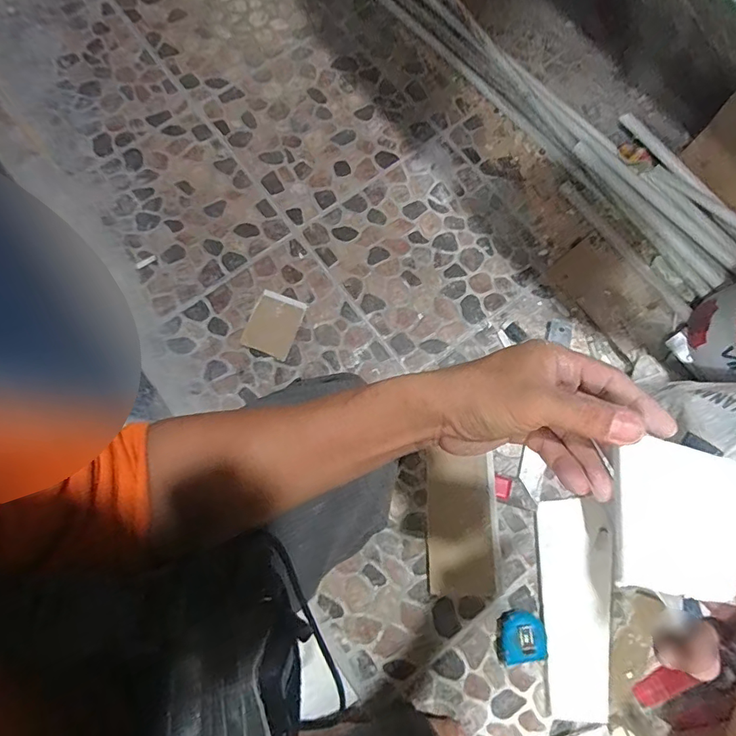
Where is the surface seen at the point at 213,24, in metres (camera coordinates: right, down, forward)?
(-0.309, -0.694, 0.908)

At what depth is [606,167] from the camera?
28.90 inches

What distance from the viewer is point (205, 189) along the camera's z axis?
32.35 inches

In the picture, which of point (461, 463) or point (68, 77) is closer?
point (461, 463)

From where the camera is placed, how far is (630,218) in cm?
73.9

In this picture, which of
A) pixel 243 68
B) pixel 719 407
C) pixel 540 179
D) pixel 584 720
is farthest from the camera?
pixel 243 68

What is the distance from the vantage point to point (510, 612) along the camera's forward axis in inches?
26.04

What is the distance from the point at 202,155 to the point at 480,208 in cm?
52.2

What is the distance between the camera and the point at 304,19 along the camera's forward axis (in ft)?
3.114

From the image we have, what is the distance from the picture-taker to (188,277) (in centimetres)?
79.4

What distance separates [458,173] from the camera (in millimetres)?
815

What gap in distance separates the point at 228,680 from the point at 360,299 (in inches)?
23.41

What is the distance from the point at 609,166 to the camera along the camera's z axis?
73.5 centimetres

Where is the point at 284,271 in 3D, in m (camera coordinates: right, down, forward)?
(-0.142, -0.169, 0.792)

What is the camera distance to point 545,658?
62.8cm

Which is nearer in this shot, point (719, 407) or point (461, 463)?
point (719, 407)

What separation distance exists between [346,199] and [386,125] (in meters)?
0.173

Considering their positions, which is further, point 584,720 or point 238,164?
point 238,164

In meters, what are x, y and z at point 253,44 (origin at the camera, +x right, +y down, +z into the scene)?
(-0.234, -0.664, 0.921)

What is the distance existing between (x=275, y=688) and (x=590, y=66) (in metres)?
1.084

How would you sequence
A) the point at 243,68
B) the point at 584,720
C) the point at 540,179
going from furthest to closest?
the point at 243,68 > the point at 540,179 > the point at 584,720

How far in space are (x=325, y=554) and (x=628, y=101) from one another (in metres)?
0.967

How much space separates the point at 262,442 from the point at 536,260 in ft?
2.056
